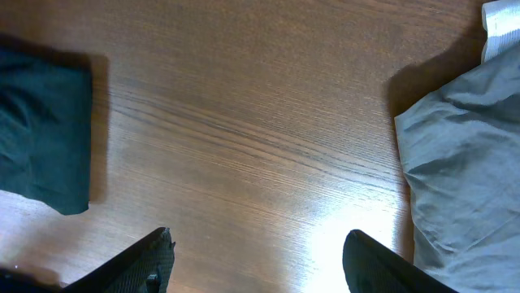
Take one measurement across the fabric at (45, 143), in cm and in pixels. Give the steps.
Physical size ~ 17.5 cm
Opposite edges: (45, 62), (45, 203)
Size in pixels = 203 - 62 = 141 px
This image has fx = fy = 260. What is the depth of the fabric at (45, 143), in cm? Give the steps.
Distance from the camera = focal length * physical size / size in pixels = 260 * 17.5 / 141 = 32.3 cm
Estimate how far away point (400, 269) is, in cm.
6.3
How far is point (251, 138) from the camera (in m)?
0.307
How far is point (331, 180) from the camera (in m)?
0.309
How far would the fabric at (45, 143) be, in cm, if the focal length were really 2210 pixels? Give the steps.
Distance from the camera = focal length * physical size / size in pixels = 2210 * 17.5 / 141 = 274.3 cm
